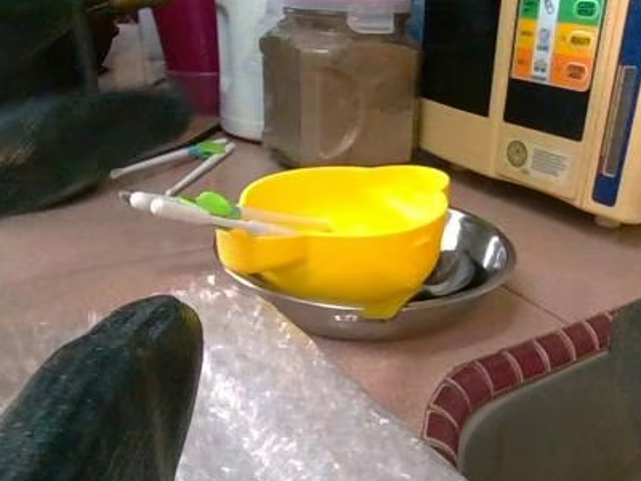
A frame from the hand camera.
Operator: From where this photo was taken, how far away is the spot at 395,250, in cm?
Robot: 29.8 cm
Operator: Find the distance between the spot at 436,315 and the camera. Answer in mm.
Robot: 306 mm
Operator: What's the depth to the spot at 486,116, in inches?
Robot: 19.1 in
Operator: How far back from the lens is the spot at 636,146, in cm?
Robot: 38.9 cm
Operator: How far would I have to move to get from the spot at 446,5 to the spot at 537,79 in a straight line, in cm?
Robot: 11.1 cm
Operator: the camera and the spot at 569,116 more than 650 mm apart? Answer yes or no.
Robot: no
